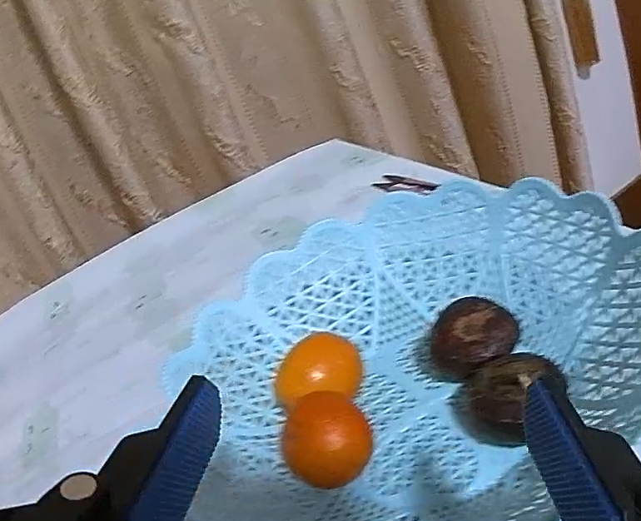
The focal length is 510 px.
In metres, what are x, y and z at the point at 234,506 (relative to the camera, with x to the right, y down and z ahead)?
(-0.033, 0.090, 0.171)

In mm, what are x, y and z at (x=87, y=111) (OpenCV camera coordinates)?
(-326, -202, 637)

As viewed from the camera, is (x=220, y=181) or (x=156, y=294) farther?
(x=220, y=181)

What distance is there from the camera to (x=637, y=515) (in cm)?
6.2

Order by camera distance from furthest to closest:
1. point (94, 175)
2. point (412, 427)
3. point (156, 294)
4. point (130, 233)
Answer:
point (130, 233), point (94, 175), point (156, 294), point (412, 427)

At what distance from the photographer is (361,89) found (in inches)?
32.25

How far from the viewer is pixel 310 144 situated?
904 millimetres

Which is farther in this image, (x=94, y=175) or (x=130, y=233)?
(x=130, y=233)

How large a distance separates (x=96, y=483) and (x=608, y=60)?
147.7cm

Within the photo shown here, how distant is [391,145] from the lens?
896 mm

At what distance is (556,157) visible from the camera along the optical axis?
37.70 inches

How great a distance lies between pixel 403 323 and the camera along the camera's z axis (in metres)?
0.272

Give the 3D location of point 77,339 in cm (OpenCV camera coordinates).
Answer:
(-23.0, 7.4, 43.9)

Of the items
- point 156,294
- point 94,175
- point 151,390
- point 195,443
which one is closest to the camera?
point 195,443

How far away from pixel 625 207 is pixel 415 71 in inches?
37.04

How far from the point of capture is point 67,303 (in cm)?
52.5

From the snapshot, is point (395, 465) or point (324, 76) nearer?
point (395, 465)

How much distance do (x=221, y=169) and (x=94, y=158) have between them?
217 millimetres

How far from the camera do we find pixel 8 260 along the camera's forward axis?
72.9cm

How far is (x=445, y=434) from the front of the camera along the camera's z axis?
7.89 inches

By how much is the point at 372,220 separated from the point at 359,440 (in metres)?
0.136

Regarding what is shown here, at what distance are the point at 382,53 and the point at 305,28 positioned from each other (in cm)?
14.5

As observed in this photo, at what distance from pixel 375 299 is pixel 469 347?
0.262 ft
